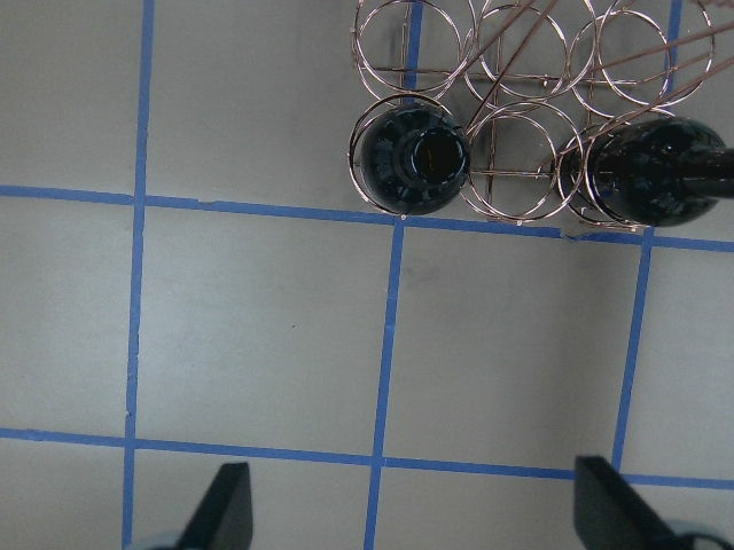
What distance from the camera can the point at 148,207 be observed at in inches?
19.54

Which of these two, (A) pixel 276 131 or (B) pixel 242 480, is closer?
(B) pixel 242 480

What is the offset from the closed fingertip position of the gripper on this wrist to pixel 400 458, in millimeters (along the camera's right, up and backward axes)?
(16, -126, -366)

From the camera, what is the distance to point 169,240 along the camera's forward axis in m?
0.500

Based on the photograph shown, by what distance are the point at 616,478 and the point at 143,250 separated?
0.468 m

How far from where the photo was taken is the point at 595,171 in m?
0.379

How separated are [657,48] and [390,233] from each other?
0.294 meters

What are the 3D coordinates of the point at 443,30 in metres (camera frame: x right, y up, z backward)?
(0.063, 0.219, -0.480)

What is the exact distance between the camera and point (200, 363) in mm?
513

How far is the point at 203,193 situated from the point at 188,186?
15 mm

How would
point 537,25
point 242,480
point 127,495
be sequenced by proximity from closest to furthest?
point 242,480 < point 537,25 < point 127,495

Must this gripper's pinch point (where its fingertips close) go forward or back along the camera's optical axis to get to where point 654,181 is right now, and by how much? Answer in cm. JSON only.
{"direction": "forward", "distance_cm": 17.1}

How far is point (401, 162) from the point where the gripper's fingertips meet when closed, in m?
0.188

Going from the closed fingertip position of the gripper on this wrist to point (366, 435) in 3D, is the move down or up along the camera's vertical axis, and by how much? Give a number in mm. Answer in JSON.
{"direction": "down", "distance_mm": 102}

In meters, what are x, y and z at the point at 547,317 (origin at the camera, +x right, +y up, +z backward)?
(0.167, -0.045, -0.511)

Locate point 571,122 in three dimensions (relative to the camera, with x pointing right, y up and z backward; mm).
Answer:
(172, 130, -460)

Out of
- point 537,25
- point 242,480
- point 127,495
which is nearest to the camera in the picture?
point 242,480

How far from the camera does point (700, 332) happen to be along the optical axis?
0.514 meters

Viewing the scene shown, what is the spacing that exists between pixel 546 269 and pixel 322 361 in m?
0.232

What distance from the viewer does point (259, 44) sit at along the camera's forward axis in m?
0.480

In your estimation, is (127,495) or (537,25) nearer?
(537,25)

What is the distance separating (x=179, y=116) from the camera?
48.7 centimetres

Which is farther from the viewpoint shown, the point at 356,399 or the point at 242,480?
the point at 356,399

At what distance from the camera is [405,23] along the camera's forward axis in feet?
1.571

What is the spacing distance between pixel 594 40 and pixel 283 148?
288 millimetres

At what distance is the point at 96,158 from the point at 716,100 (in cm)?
57.8

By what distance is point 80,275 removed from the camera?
0.503 meters
